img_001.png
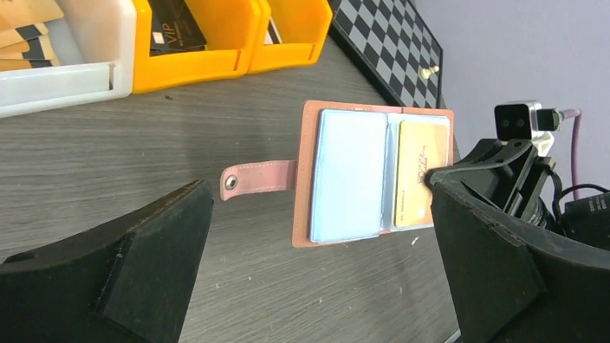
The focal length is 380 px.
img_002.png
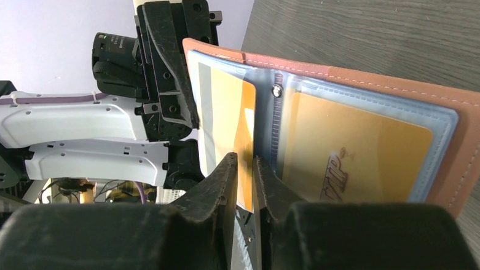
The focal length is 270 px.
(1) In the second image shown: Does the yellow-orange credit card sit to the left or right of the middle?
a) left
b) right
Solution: b
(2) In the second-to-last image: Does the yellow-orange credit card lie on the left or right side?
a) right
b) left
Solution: a
